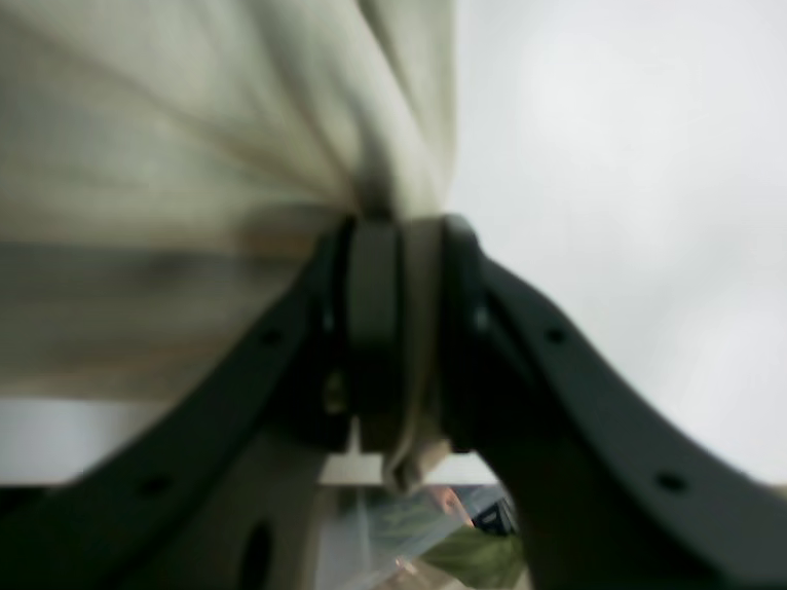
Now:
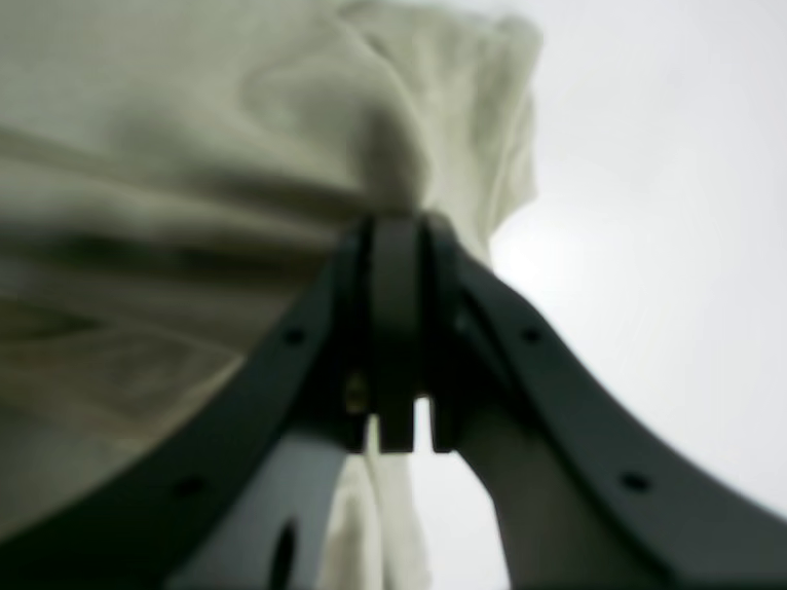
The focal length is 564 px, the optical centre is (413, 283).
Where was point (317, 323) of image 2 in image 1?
on the gripper
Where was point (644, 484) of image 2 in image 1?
on the gripper
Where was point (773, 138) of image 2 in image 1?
out of view
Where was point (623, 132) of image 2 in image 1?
out of view
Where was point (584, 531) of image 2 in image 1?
on the gripper
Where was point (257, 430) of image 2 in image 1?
on the gripper
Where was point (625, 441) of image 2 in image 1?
on the gripper
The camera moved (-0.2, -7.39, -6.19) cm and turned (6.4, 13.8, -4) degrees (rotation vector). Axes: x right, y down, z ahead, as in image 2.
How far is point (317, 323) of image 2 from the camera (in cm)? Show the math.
In image 1: it moves with the camera, so can't triangulate
Estimated depth ≈ 8.7 cm
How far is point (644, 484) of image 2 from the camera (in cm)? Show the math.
In image 1: it moves with the camera, so can't triangulate
Estimated depth ≈ 5.9 cm
